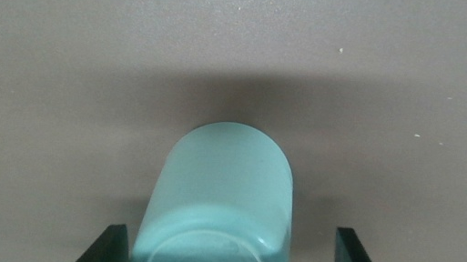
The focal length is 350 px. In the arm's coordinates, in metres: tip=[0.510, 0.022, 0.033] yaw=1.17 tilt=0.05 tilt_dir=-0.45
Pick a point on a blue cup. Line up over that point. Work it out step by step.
Blue cup: at (210, 260)
Where the gripper would land: (234, 236)
Gap right in the picture ≈ -0.006 m
Gap up in the picture ≈ 0.016 m (measured in the arm's xy plane; from this camera angle, the point appears below the landing spot)
Picture right, in the arm's axes = (cos(yaw), sin(yaw)) = (cos(1.17), sin(1.17)) = (0.390, 0.921)
Picture up, in the arm's axes = (-sin(yaw), cos(yaw)) = (-0.921, 0.390)
Move = gap right · picture right + gap up · picture up = -0.006 · (0.390, 0.921) + 0.016 · (-0.921, 0.390) = (-0.017, 0.001) m
Target = tip + move = (0.510, 0.022) + (-0.017, 0.001) = (0.493, 0.023) m
Length of the move = √((-0.017)² + 0.001²) = 0.017 m
Already lined up (within 0.02 m)? 0.017 < 0.02, so yes
